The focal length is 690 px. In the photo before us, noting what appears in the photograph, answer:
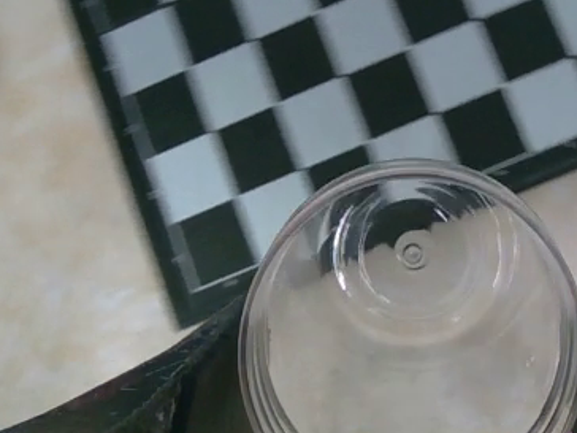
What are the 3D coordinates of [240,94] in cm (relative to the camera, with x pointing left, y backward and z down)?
(2.2, -35.7, -6.1)

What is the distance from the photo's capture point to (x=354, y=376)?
0.425 feet

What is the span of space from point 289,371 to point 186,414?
0.036 meters

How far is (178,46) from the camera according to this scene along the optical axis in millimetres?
370

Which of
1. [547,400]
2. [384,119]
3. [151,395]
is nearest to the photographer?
[151,395]

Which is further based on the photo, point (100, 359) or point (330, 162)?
point (100, 359)

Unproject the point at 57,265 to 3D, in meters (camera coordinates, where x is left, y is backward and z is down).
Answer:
(0.121, -0.404, 0.027)

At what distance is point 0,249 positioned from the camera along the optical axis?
0.415 metres

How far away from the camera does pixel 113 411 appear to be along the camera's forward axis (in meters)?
0.091

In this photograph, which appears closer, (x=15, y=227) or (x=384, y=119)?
(x=384, y=119)

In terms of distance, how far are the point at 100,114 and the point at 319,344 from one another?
0.304 m

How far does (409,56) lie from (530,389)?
24.0 cm

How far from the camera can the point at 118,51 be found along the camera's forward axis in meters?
0.380

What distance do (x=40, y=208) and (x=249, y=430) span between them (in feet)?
1.013

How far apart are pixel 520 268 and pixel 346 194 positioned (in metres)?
0.035

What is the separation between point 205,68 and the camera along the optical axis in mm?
364

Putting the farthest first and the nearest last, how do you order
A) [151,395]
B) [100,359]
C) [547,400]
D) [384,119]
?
1. [100,359]
2. [384,119]
3. [547,400]
4. [151,395]

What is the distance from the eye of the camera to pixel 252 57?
0.357m

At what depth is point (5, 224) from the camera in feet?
1.363

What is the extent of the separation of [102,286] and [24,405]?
76 mm

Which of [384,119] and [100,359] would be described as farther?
[100,359]

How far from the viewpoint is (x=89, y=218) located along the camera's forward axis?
0.401m

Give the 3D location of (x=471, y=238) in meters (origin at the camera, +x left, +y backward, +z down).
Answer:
(-0.033, -0.122, 0.004)
